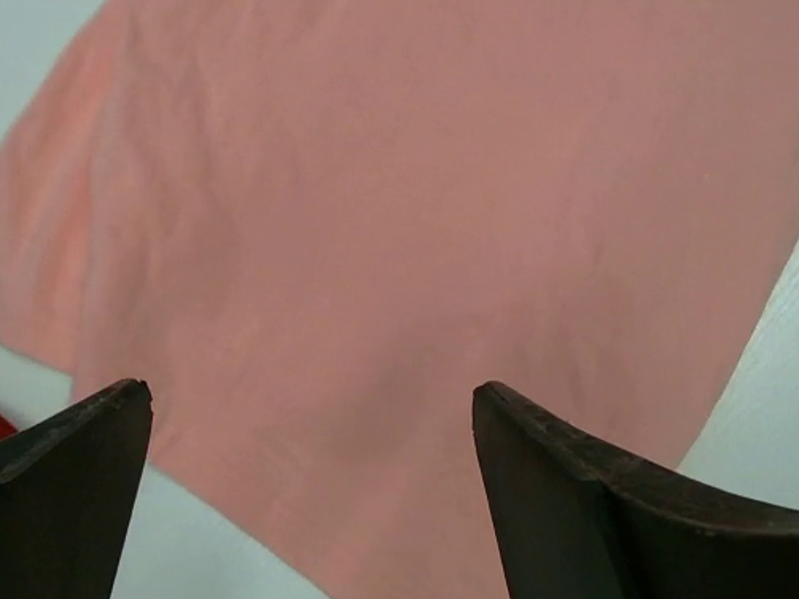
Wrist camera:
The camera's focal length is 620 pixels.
1. Gripper pointing at the pink cloth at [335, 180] with under 48 mm of offset from its axis?
nope
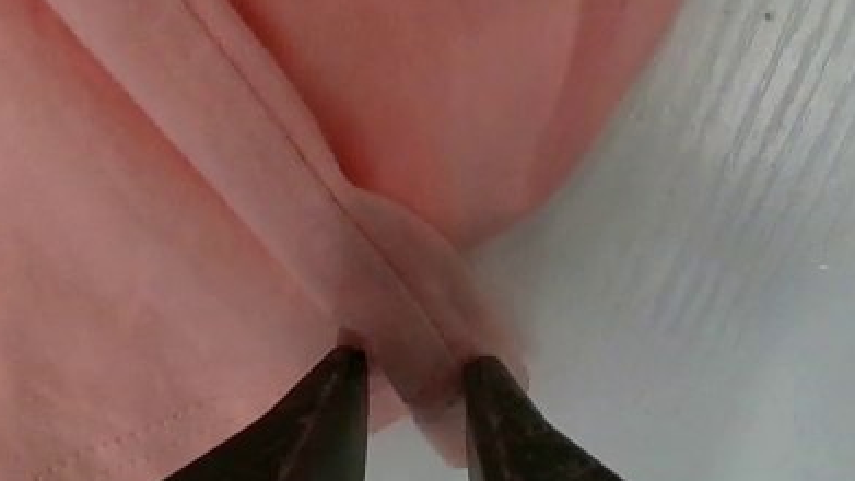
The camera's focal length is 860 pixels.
2. Gripper pointing at the pink cloth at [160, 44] with under 28 mm of offset from its axis?
nope
